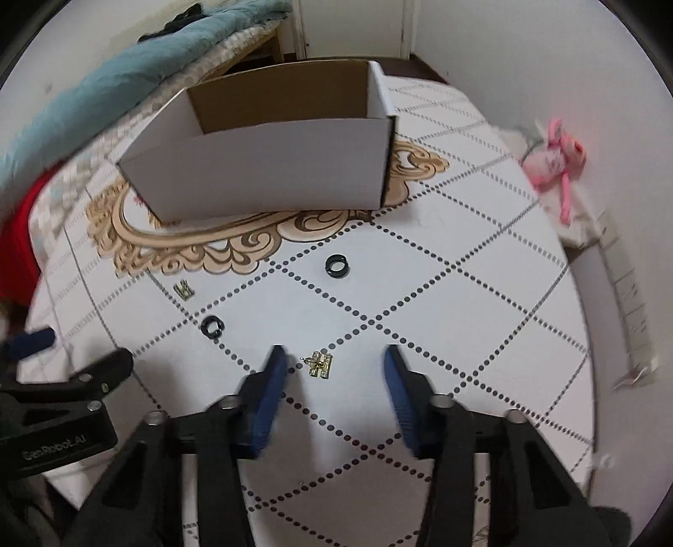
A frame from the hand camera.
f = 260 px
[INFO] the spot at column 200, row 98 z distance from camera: 0.173 m
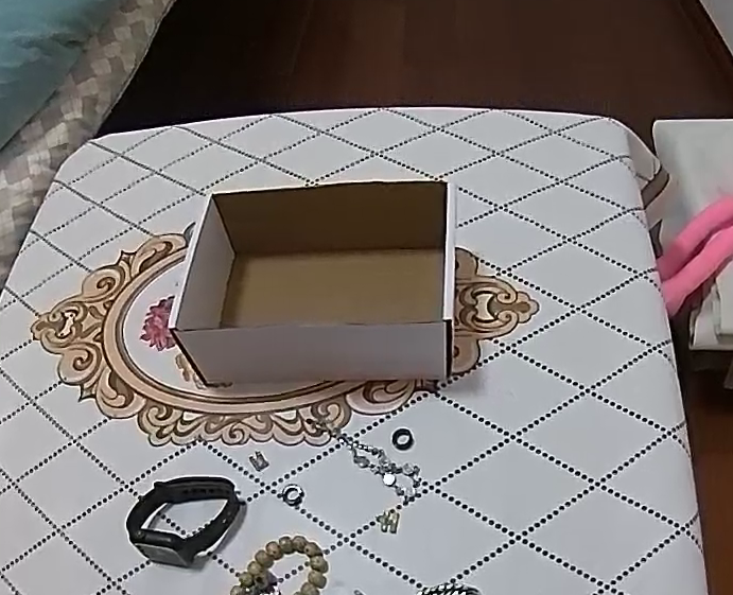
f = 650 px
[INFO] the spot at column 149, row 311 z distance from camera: 0.505 m
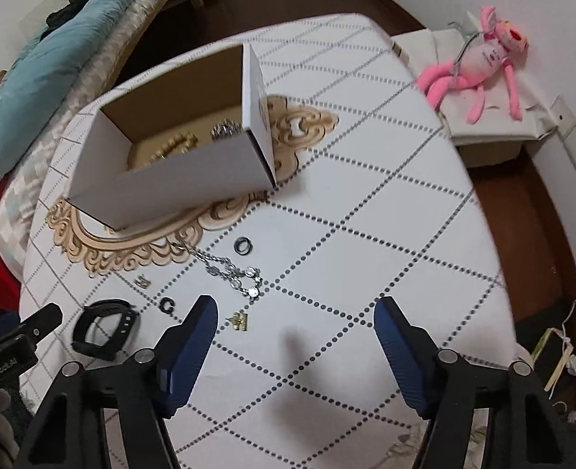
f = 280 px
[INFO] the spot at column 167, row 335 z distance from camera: 0.085 m
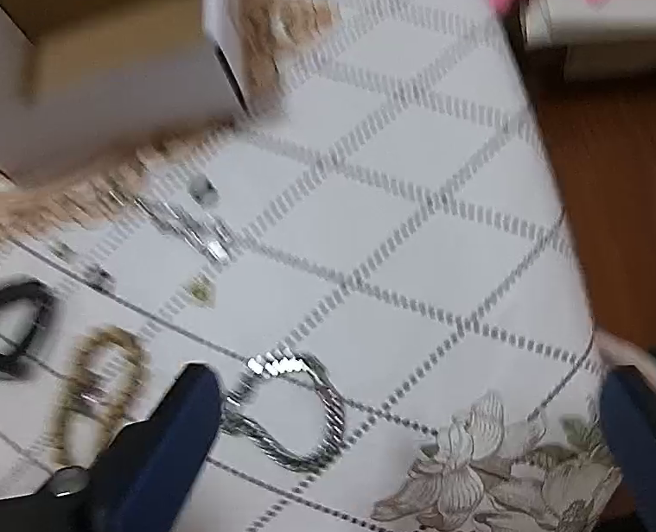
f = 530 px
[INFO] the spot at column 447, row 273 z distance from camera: 0.267 m
